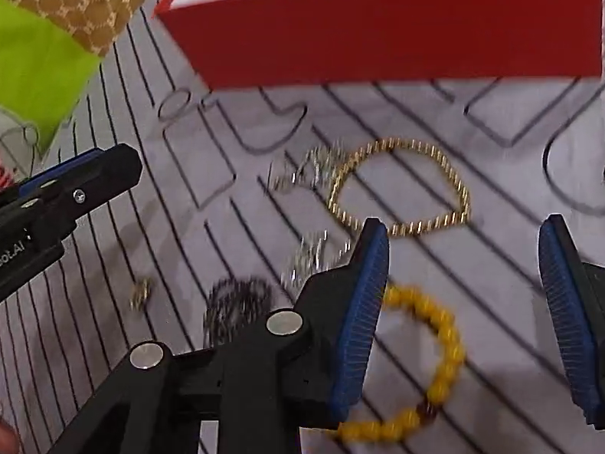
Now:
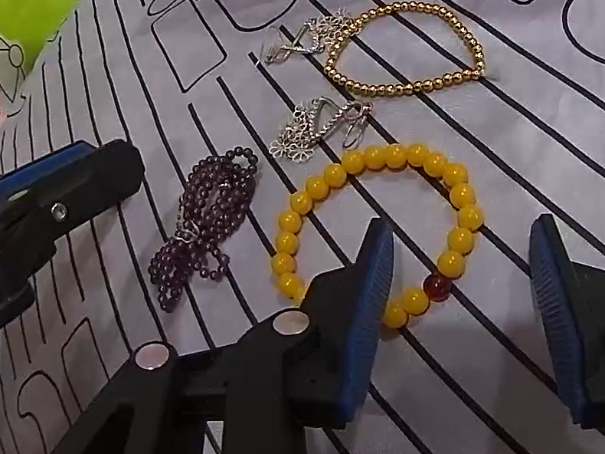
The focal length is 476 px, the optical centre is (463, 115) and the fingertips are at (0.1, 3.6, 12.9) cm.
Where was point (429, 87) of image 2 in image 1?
[420, 230]
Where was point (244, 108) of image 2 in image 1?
[255, 234]
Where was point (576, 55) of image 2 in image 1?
[553, 201]
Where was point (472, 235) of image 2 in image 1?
[456, 368]
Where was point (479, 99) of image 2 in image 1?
[465, 245]
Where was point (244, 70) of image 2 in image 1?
[253, 195]
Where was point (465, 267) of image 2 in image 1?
[450, 395]
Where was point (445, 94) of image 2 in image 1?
[434, 238]
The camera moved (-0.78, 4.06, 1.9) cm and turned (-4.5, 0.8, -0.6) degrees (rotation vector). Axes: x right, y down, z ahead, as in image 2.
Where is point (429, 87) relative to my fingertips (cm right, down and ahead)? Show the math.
Match in image 1: (420, 230)
Lens distortion: small
With the camera's turn undone = (420, 230) rotated by (4.5, -0.8, 0.6) degrees = (413, 191)
Disparity in y = 191 - 87 = 104 px
Pixels from centre = 191 - 115 = 76 px
Depth = (focal length × move down - pixels from centre × move ahead) / disparity = (476 × 4.06 - 76 × 1.9) / 104 = (1932.56 - 144.4) / 104 = 1788.16 / 104 = 17.2 cm
Right of the camera = (x - centre x) × depth / focal length = (429 - 463) × 17.2 / 476 = -1.2 cm
Down from the camera = (y - centre y) × depth / focal length = (87 - 115) × 17.2 / 476 = -1.0 cm
From the fingertips = (right, down, depth) - fingertips = (-1.2, -1.0, 17.2) - (0.1, 3.6, 12.9) = (-1.3, -4.6, 4.3) cm
Between the fingers? no
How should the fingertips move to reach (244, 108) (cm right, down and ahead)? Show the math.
Match in image 1: (255, 234)
Lens distortion: too large to triangulate
Depth by eye ≈ 18.2 cm
Right of the camera ≈ -9.0 cm
Down from the camera ≈ -0.3 cm
From the fingertips = (right, down, depth) - fingertips = (-9.0, -0.3, 18.2) - (0.1, 3.6, 12.9) = (-9.1, -3.9, 5.3) cm
Between the fingers? no
